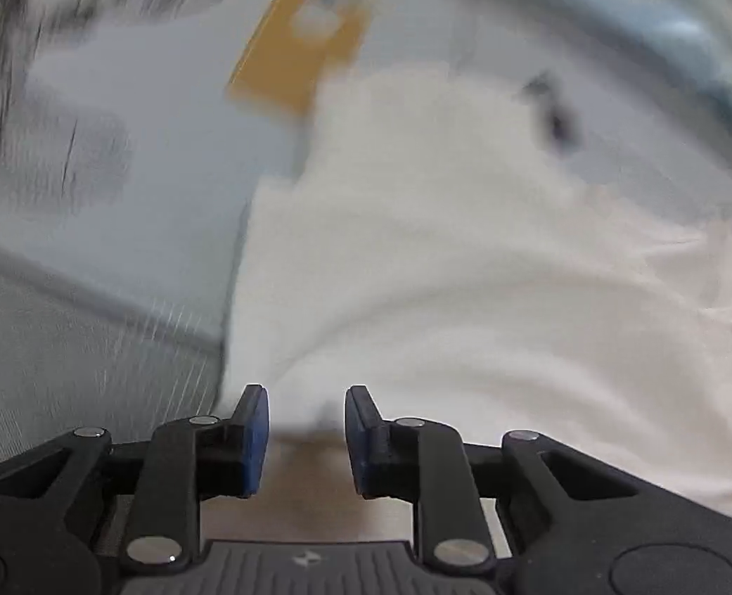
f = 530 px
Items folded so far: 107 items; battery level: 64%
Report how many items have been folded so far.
107 items
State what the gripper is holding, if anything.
The gripper's jaws are open and don't appear to be holding anything.
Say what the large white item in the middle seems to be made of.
It seems to be made of soft fabric.
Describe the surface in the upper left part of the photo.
It is a smooth, pale grey surface, with a darker grey area below it.
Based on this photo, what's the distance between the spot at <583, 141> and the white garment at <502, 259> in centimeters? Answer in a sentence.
The straight-line distance between the spot at <583, 141> and the white garment at <502, 259> is 15.5 centimetres.
